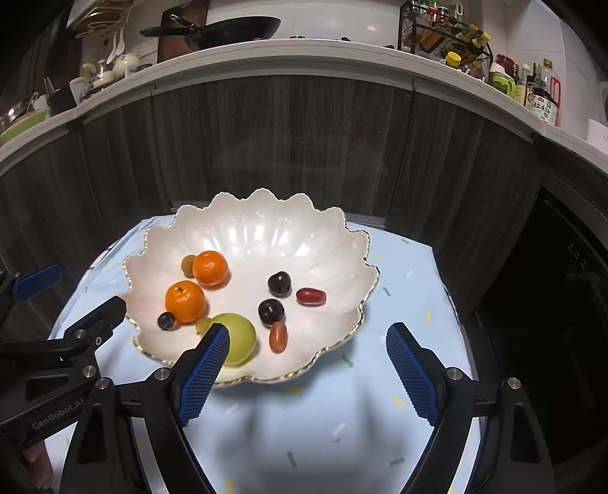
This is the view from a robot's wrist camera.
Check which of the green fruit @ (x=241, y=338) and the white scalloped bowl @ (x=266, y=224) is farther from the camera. The white scalloped bowl.
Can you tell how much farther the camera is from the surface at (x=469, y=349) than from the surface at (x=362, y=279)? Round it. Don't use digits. Forty centimetres.
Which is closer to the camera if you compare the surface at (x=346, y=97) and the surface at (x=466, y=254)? The surface at (x=346, y=97).
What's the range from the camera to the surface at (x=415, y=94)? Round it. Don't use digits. Thirty-four centimetres.
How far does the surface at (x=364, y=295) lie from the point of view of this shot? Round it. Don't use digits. Twenty-one centimetres.
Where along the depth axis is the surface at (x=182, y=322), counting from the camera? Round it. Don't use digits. Twenty-two centimetres.
